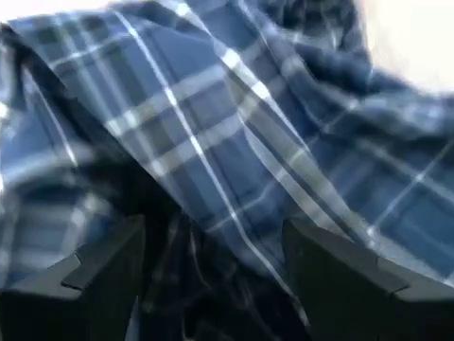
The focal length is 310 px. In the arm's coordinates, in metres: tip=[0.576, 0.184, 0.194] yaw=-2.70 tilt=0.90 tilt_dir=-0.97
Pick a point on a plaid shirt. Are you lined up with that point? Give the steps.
Plaid shirt: pixel (207, 115)
Going straight down, the gripper lands at: (216, 232)
Gap right in the image ≈ 0.000 m
Gap up in the image ≈ 0.042 m
Image right, in the arm's axes = (cos(yaw), sin(yaw)) = (cos(-2.70), sin(-2.70)) = (-0.904, -0.427)
Image up, in the arm's axes = (-sin(yaw), cos(yaw)) = (0.427, -0.904)
Move = gap right · image right + gap up · image up = 0.000 · (-0.904, -0.427) + 0.042 · (0.427, -0.904) = (0.018, -0.038) m
Target = tip + move = (0.576, 0.184) + (0.018, -0.038) = (0.594, 0.146) m
Length of the move = √(0.018² + (-0.038)²) = 0.042 m
Lined up (within 0.02 m)? 0.042 ≥ 0.02, so no
